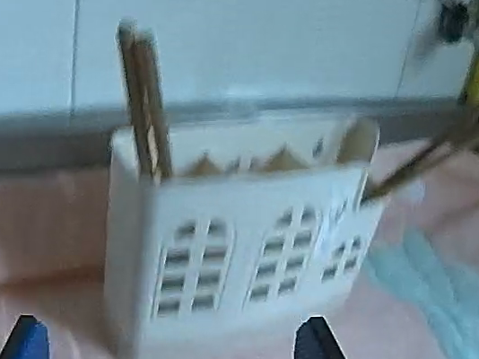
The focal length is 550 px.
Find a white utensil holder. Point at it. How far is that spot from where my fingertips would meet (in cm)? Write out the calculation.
Where the fingertips would meet: pixel (170, 333), depth ≈ 13.1 cm
White utensil holder: pixel (248, 250), depth ≈ 32.1 cm
Forward = object depth − fingertip depth = 32.1 − 13.1 = 19.0 cm
Right of the fingertips ≈ 4.5 cm
Down from the fingertips ≈ 0.1 cm
Total distance = √(forward² + right² + down²) = √(19.0² + 4.5² + 0.1²) = 19.5 cm
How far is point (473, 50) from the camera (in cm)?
54.2
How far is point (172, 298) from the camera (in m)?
0.323
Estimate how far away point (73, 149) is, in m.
0.395
